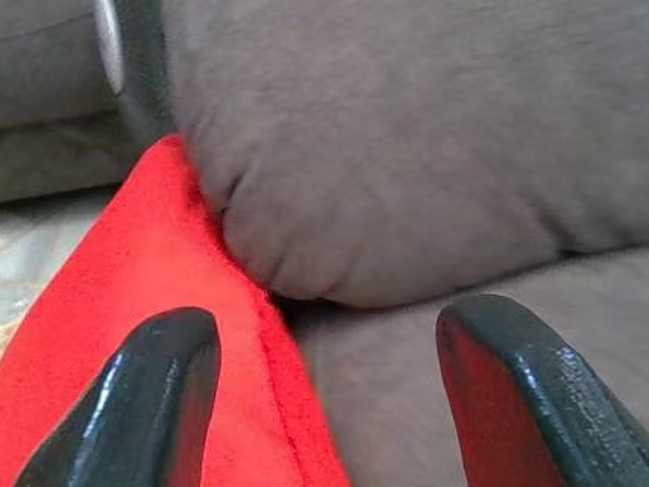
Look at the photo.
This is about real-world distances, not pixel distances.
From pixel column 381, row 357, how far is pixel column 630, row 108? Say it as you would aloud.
sixteen centimetres
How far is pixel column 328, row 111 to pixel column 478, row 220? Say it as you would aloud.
eight centimetres
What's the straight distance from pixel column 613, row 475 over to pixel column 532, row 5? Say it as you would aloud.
twenty-six centimetres
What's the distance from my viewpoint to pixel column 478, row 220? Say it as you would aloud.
twenty-eight centimetres
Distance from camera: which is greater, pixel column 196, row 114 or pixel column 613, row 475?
pixel column 196, row 114
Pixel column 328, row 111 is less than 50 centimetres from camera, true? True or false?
true
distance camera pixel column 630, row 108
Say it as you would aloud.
twenty-nine centimetres
